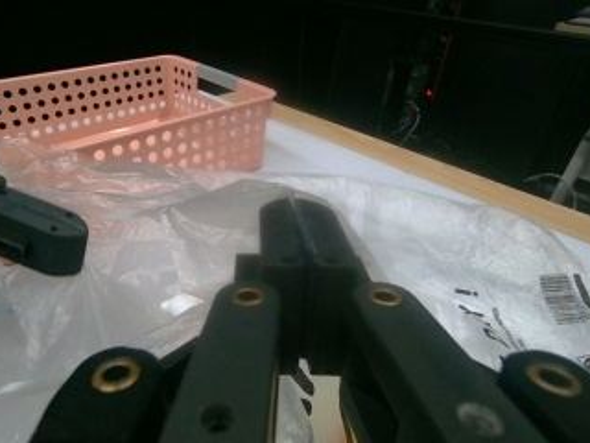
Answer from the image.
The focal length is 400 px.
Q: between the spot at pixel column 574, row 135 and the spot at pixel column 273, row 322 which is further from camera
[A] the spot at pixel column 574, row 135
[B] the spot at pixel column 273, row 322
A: A
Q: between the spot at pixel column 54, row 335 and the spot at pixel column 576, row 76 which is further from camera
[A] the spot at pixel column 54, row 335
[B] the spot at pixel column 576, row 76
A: B
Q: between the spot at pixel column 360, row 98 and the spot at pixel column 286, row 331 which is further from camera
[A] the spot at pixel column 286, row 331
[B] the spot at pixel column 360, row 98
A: B
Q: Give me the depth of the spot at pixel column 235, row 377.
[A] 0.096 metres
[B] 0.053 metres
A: B
